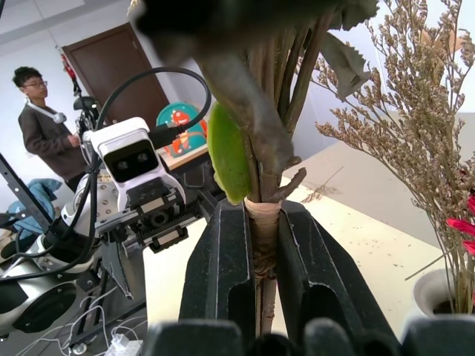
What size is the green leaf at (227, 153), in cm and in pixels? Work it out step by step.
Actual span ≈ 2.7 cm
Opposite edges: (216, 103), (238, 203)
Span in pixels = √((238 - 216)² + (203 - 103)²) = 102 px
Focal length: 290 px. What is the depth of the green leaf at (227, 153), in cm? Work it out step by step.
Depth = focal length · actual span / span in pixels = 290 · 2.7 / 102 = 7.7 cm
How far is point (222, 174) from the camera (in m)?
0.074
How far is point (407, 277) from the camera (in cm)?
34.7
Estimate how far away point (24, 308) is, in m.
0.302
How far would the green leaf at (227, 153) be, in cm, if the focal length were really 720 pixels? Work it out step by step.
Depth = focal length · actual span / span in pixels = 720 · 2.7 / 102 = 19.1 cm
